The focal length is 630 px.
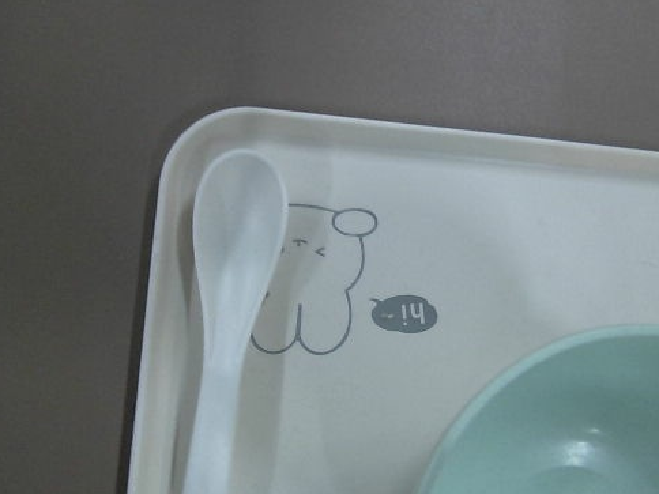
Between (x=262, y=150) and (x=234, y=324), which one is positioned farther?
(x=262, y=150)

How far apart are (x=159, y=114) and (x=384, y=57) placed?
100 millimetres

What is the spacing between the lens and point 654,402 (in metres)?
0.194

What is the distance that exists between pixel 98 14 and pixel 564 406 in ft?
0.775

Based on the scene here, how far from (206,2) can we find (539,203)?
170mm

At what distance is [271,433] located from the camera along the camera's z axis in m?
0.255

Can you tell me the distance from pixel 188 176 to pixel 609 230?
0.616 feet

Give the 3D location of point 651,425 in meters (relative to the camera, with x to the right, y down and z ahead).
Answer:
(0.103, 0.057, 0.197)

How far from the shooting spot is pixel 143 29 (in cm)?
27.1

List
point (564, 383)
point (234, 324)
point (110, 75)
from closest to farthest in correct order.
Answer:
point (564, 383) < point (234, 324) < point (110, 75)

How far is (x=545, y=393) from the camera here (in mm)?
194

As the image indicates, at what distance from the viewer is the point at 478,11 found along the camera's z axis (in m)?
0.291

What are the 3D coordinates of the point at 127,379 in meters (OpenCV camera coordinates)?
(-0.079, 0.052, 0.252)

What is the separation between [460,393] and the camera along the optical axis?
0.876 feet

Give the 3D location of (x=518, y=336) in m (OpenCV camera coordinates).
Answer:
(0.083, 0.039, 0.273)

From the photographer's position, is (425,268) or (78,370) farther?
(425,268)

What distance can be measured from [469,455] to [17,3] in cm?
24.8

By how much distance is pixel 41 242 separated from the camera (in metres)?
0.255

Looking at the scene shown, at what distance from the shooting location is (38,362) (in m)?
0.249

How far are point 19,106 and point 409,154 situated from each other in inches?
6.32

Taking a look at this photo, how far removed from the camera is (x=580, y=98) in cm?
29.2

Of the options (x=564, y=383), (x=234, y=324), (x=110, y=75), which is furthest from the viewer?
(x=110, y=75)
